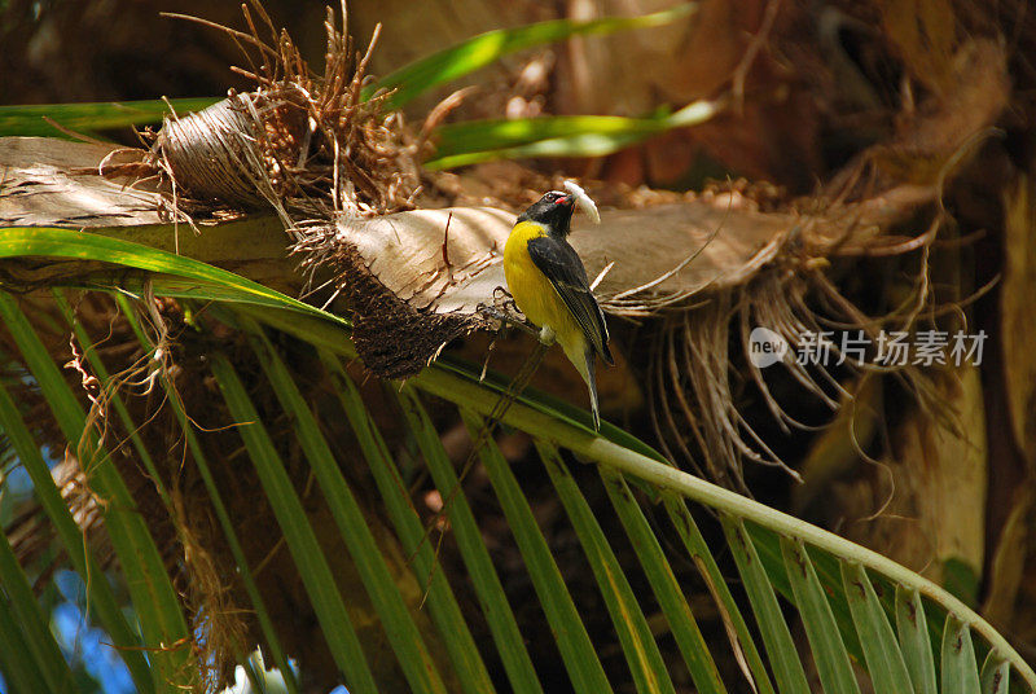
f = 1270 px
How far do you reckon the bananaquit at (556, 284) is from the spot at pixel (235, 158)? Measure in m. about 0.147 meters
Please report the distance between the lens and the bananaquit. Measure in m. about 0.530 meters
Check: the spot at pixel (377, 263) nearer than 0.4 meters to camera? (Y/N) N
Could you check if the spot at pixel (772, 321) is closer to the camera than 0.4 meters? (Y/N) N
camera to the spot at pixel (167, 171) distance pls
Measure in m. about 0.556 meters
What's the depth of the spot at pixel (235, 158) in this frame? Measure in m. about 0.540 meters
Please compute the straight-line distance between the spot at pixel (772, 321) and the spot at pixel (167, 171). Measure in m. about 0.303 meters
